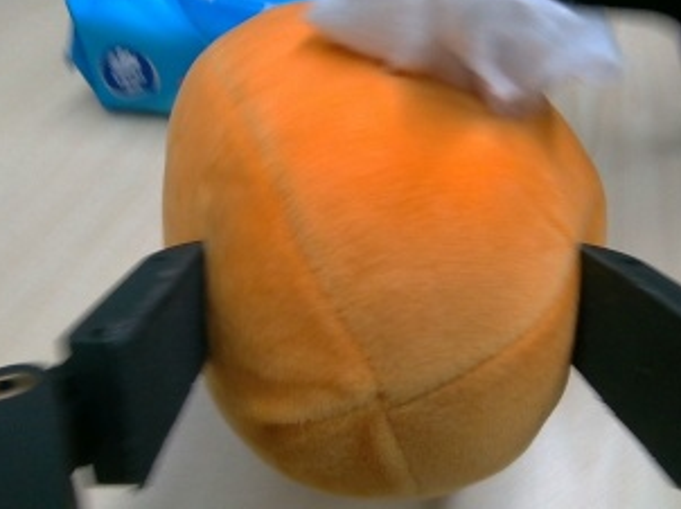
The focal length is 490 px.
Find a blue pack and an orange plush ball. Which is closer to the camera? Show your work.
Blue pack: pixel (152, 14), depth ≈ 24.9 cm
Orange plush ball: pixel (391, 210), depth ≈ 6.9 cm
Comparison: 6.9 < 24.9
Closer: orange plush ball
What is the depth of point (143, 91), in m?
0.272
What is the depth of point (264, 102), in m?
0.078
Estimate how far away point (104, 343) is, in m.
0.061
